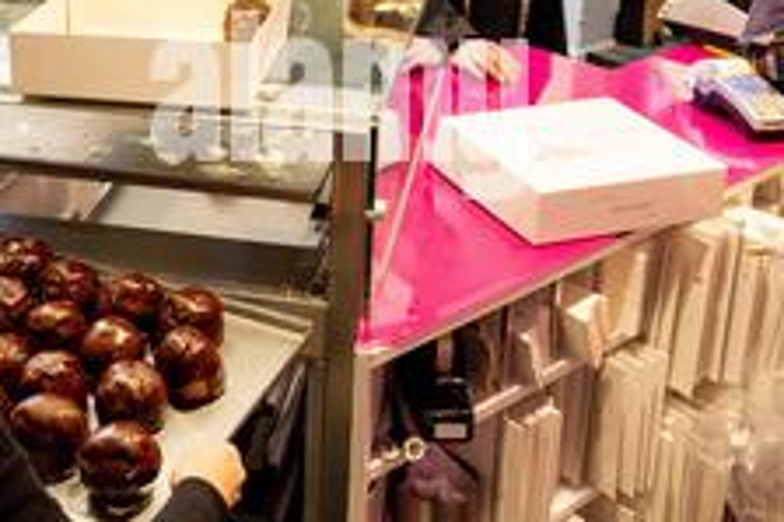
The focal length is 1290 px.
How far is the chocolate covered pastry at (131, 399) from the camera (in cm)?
138.5
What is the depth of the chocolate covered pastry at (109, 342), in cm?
146.5
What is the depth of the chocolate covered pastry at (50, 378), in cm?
139.6
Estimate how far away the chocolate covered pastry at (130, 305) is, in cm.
154.5
